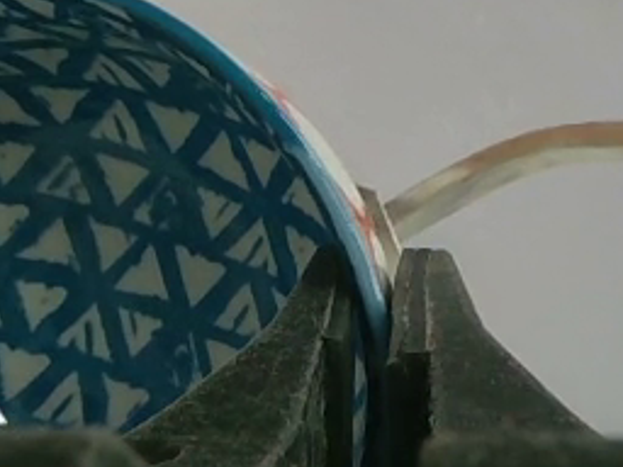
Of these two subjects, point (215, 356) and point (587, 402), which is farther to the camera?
point (587, 402)

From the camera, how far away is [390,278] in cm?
12.9

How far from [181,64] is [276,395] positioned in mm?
80

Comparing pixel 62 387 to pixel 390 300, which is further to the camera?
pixel 62 387

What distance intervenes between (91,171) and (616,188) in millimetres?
300

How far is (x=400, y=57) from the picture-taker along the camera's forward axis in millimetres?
389

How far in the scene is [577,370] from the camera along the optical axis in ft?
1.645

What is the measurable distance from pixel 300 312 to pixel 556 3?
0.955ft

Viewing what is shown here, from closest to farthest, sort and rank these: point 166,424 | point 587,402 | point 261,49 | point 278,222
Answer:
point 166,424 < point 278,222 < point 261,49 < point 587,402

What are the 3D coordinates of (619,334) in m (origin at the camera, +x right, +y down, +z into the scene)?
(0.158, 0.052, 0.483)

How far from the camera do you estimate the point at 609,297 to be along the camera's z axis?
1.532 feet

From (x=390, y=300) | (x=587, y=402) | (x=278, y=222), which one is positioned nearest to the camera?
(x=390, y=300)

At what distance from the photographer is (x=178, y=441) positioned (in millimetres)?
79

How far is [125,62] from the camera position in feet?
0.525

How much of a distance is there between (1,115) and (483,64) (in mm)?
253

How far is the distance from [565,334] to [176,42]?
1.280 feet

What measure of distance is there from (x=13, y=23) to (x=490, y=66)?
27.0 cm

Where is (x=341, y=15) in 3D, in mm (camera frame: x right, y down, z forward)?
(12, -87, 380)

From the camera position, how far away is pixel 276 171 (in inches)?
6.54

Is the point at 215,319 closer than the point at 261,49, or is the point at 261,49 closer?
the point at 215,319

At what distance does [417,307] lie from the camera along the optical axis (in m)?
0.112

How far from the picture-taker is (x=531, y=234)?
44.5 centimetres

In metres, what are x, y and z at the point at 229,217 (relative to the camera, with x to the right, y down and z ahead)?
(-0.014, -0.003, 0.178)
